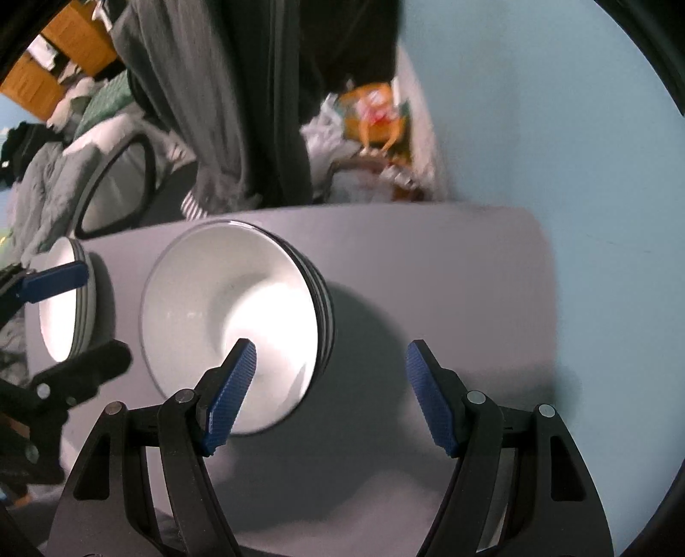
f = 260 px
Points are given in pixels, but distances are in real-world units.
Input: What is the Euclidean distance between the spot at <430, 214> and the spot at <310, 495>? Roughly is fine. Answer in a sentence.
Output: The distance separating the spot at <430, 214> and the spot at <310, 495> is roughly 28 cm.
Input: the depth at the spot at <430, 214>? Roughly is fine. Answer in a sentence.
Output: Seen from the camera, the spot at <430, 214> lies at a depth of 21 cm.
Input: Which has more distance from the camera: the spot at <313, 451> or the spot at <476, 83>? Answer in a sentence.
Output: Out of the spot at <476, 83> and the spot at <313, 451>, the one further from the camera is the spot at <476, 83>.
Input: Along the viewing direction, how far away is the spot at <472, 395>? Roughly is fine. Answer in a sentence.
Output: The camera is separated from the spot at <472, 395> by 7 cm.
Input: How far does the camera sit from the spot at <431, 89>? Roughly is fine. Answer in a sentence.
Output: Along the camera's viewing axis, the spot at <431, 89> is 46 cm out.
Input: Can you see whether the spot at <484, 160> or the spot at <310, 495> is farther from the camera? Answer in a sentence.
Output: Between the spot at <484, 160> and the spot at <310, 495>, the more distant from the lens is the spot at <484, 160>.
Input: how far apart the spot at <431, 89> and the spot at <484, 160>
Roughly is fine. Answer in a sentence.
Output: The spot at <484, 160> lies at a distance from the spot at <431, 89> of about 30 cm.
